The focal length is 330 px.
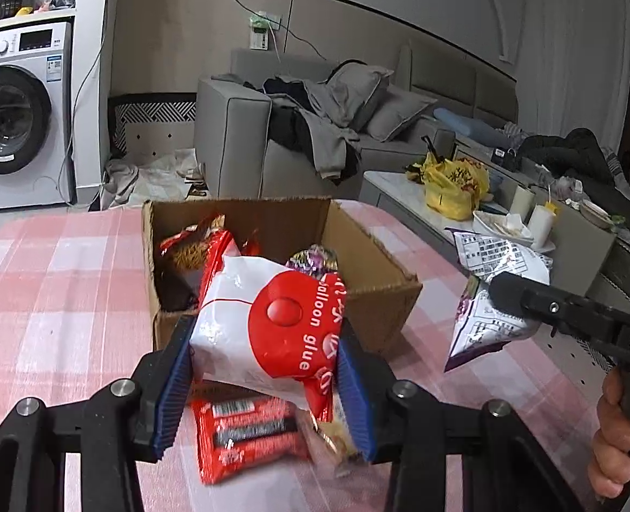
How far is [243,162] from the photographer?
4.868ft

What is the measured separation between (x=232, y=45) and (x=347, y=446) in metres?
2.349

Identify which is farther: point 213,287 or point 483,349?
point 483,349

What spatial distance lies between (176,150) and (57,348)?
2.114 m

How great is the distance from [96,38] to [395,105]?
1.997 meters

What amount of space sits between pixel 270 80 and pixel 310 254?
6.563 ft

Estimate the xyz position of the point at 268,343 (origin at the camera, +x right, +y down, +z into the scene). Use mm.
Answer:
(-15, 30, 110)

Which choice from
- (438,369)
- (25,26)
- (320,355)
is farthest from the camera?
(25,26)

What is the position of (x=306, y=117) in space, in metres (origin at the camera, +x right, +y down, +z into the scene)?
(-0.030, -0.694, 1.581)

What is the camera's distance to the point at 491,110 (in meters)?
3.468

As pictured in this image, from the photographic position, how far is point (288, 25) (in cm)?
199.8

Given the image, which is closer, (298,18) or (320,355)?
(320,355)

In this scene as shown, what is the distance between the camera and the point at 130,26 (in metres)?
1.504

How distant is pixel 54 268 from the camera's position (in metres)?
0.388

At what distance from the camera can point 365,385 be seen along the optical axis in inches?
3.53

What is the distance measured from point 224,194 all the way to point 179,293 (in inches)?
49.76

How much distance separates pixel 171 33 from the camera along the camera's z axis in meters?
1.661

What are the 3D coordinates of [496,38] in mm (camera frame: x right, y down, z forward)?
(2338, -2543, 2970)

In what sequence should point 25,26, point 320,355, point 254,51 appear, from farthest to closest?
point 254,51, point 25,26, point 320,355

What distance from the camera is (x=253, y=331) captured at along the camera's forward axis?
112 millimetres

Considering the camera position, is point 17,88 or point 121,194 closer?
point 17,88

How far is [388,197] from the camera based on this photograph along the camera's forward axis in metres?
1.343

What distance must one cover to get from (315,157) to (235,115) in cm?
42.0
